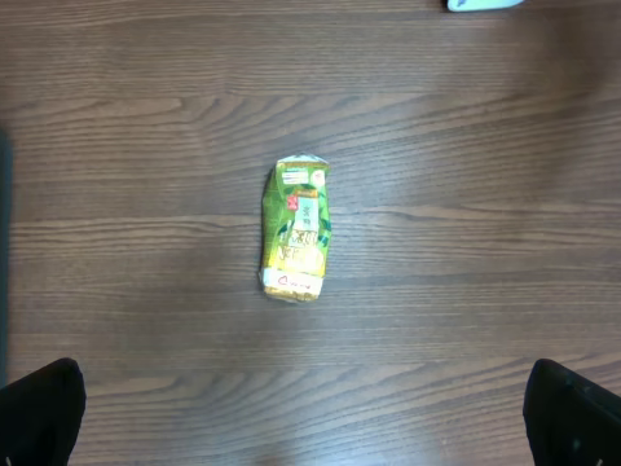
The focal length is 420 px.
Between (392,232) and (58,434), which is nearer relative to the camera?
(58,434)

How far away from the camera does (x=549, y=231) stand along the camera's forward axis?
0.456m

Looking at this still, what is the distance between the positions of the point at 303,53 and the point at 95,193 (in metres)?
0.261

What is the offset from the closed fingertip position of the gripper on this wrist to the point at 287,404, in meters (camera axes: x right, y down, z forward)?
(-0.019, 0.141, 0.331)

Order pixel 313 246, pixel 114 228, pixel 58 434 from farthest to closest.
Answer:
pixel 114 228 > pixel 313 246 > pixel 58 434

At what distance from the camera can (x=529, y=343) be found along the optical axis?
45.0 cm

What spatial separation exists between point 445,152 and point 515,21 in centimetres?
16.7

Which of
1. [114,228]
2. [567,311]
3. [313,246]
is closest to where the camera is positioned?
[313,246]

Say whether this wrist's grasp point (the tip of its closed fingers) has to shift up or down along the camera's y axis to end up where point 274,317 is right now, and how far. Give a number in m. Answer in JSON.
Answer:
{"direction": "down", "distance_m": 0.053}

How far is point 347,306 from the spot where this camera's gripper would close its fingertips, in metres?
0.346

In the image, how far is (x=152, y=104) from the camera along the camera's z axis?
43.0 cm

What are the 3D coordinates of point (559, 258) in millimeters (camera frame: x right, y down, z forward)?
(266, 27, 456)

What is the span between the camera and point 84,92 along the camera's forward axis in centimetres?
42.5

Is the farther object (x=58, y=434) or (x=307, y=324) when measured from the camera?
(x=307, y=324)

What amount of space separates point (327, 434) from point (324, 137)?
30.6cm

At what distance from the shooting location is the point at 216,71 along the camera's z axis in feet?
1.433

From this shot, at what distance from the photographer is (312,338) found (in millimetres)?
431

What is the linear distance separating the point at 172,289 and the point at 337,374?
189 millimetres

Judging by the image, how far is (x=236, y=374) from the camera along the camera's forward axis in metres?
0.423

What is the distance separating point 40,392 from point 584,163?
0.530 m

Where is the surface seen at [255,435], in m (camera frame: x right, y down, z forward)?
(-0.056, 0.205, 0.422)

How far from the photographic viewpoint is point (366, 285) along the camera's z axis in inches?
17.25

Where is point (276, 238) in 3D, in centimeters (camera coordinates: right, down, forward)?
(-3.3, 0.6, 40.1)

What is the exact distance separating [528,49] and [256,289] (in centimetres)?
39.2

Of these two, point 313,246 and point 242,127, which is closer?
point 313,246

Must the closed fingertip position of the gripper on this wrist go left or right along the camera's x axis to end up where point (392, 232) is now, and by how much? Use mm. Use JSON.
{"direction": "right", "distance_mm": 90}

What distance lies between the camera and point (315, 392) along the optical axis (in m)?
0.429
